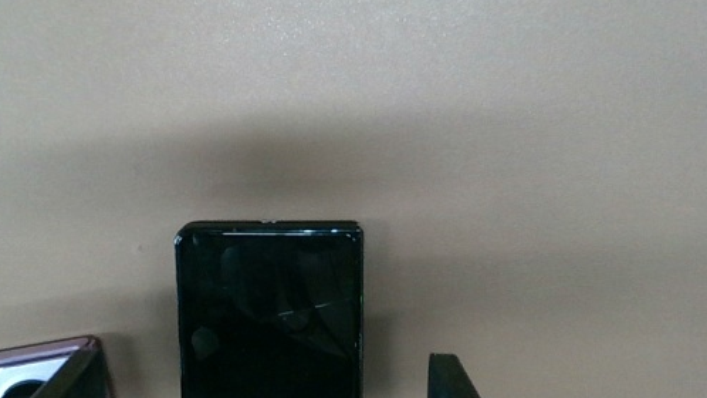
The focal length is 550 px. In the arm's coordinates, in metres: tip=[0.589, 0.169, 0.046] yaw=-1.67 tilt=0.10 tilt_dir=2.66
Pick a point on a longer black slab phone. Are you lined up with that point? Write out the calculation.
Longer black slab phone: at (267, 289)
Where the gripper would land: (279, 303)
Error right in the picture ≈ -0.004 m
Error up in the picture ≈ 0.005 m
Picture right, in the arm's axes = (cos(yaw), sin(yaw)) = (cos(-1.67), sin(-1.67)) = (-0.099, -0.995)
Picture up, in the arm's axes = (-sin(yaw), cos(yaw)) = (0.995, -0.099)
Move = error right × picture right + error up × picture up = -0.004 × (-0.099, -0.995) + 0.005 × (0.995, -0.099) = (0.005, 0.003) m
Target = tip + move = (0.589, 0.169) + (0.005, 0.003) = (0.594, 0.172) m
Distance to move = √(0.005² + 0.003²) = 0.006 m
Lined up (within 0.02 m)? 0.006 < 0.02, so yes
